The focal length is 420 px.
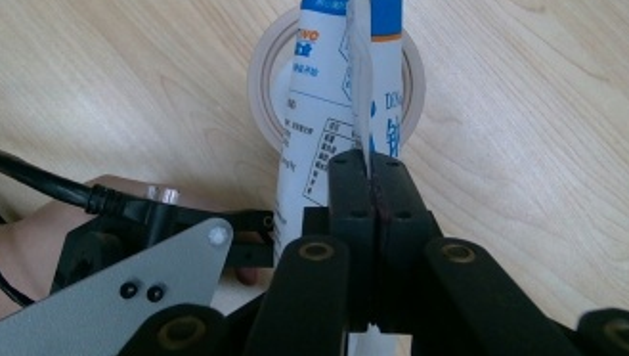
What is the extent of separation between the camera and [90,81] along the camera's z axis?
10.94 inches

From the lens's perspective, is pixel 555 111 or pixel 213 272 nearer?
pixel 213 272

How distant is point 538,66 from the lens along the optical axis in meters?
0.274

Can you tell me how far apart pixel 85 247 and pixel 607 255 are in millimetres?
307

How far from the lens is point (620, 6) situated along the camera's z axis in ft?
0.898

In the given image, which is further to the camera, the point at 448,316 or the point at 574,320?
the point at 574,320

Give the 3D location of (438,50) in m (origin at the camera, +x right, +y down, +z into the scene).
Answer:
(0.084, -0.086, 0.275)

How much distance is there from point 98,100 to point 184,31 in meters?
0.073

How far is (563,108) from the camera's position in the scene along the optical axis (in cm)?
27.4

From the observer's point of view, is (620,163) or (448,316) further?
(620,163)

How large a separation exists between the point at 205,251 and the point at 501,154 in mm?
219

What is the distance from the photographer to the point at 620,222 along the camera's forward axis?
0.275 m

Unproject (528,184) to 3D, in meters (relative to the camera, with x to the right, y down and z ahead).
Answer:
(0.145, 0.005, 0.275)

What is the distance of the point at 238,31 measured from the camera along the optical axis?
276mm

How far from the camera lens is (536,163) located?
0.902 feet

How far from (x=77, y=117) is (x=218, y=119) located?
94mm

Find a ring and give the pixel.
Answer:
(264, 66)

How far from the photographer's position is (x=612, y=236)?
275 millimetres
